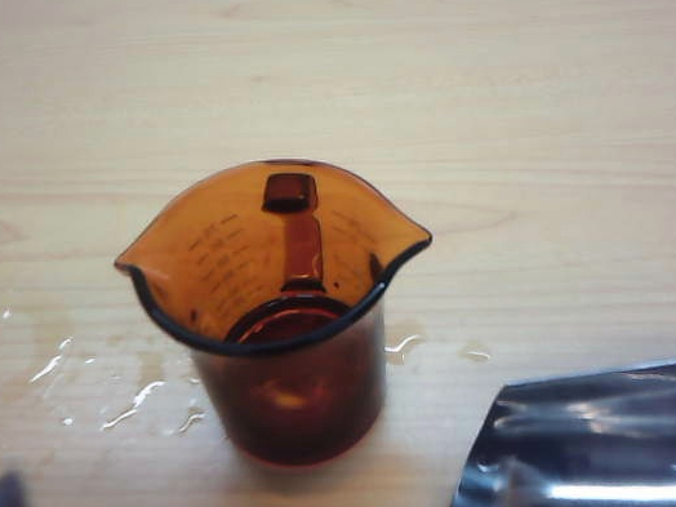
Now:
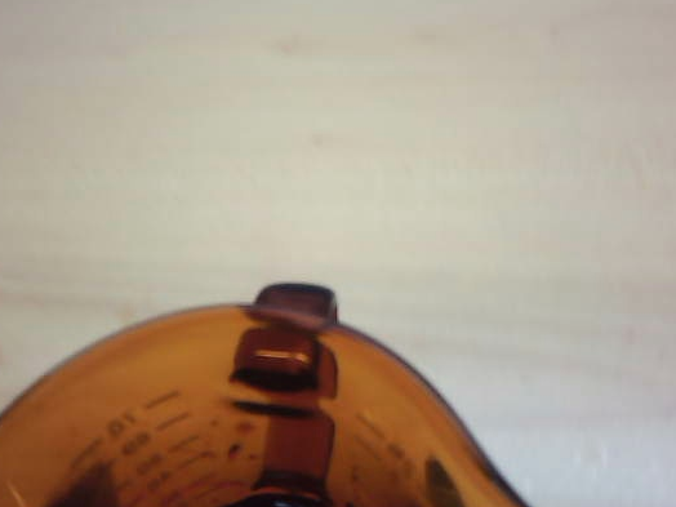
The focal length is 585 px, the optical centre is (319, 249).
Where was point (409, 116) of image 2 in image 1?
[328, 59]
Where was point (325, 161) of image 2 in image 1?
[263, 93]
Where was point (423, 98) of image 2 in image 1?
[339, 46]
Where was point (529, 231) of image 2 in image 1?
[415, 129]
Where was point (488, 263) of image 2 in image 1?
[385, 151]
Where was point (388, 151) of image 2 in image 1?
[312, 83]
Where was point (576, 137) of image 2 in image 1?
[451, 67]
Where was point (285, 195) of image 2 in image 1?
[233, 117]
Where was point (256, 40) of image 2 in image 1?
[200, 8]
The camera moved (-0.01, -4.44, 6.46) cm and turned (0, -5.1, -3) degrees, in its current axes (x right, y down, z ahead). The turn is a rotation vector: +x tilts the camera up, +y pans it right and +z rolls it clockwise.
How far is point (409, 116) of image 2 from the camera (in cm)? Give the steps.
Same point in image 1: (328, 59)
Lens distortion: small
Corrected for the turn = (328, 59) rotated by (0, 5.1, 3) degrees = (390, 60)
Shift in y = 60 − 116 = -56 px
Pixels from centre = 60 − 249 = -189 px
Depth = (focal length × move down − pixels from centre × move ahead) ÷ shift = (585 × (-4.44) − (-189) × 6.46) ÷ (-56) = (-2597.4 − (-1220.94)) ÷ (-56) = -1376.46 ÷ (-56) = 24.6 cm
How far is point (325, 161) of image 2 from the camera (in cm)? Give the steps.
Same point in image 1: (263, 93)
Lens distortion: small
Corrected for the turn = (263, 93) rotated by (0, 5.1, 3) degrees = (323, 92)
Shift in y = 92 − 161 = -69 px
Pixels from centre = 92 − 249 = -157 px
Depth = (focal length × move down − pixels from centre × move ahead) ÷ shift = (585 × (-4.44) − (-157) × 6.46) ÷ (-69) = (-2597.4 − (-1014.22)) ÷ (-69) = -1583.18 ÷ (-69) = 22.9 cm
